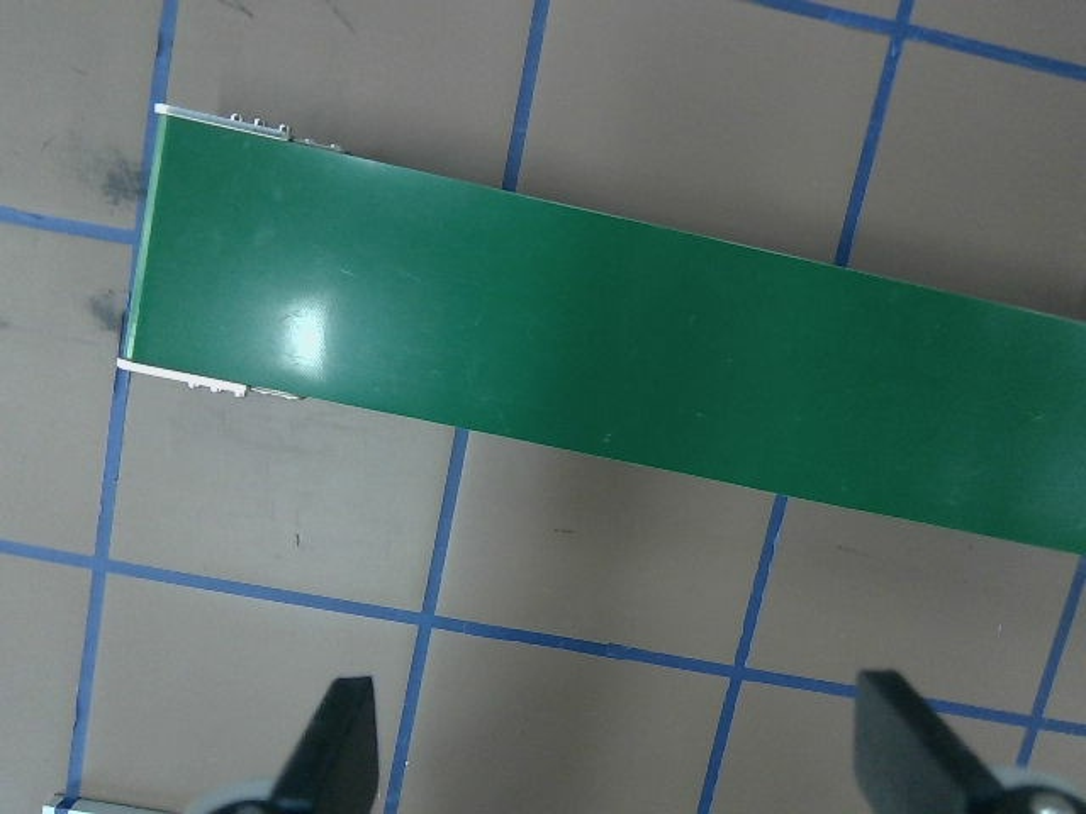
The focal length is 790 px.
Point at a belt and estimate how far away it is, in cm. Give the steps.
Pixel: (594, 340)
Endpoints: (599, 455), (646, 224)
Size in pixels = sqrt((646 - 599)^2 + (455 - 224)^2) = 236 px
True size ≈ 14.7 cm
Depth = focal length * true size / size in pixels = 790 * 14.7 / 236 = 49.2 cm
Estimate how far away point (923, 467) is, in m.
0.507
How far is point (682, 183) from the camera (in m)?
0.549
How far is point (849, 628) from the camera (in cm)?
59.9
